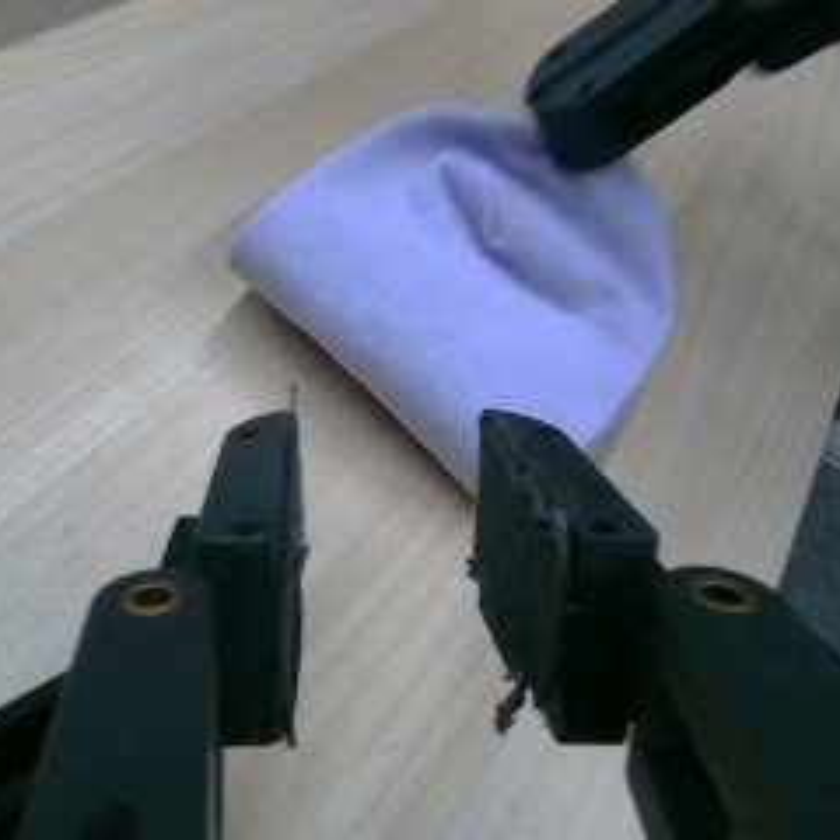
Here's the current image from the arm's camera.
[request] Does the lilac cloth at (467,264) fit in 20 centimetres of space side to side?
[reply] yep
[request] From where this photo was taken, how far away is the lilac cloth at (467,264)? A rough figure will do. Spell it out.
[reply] seventeen centimetres
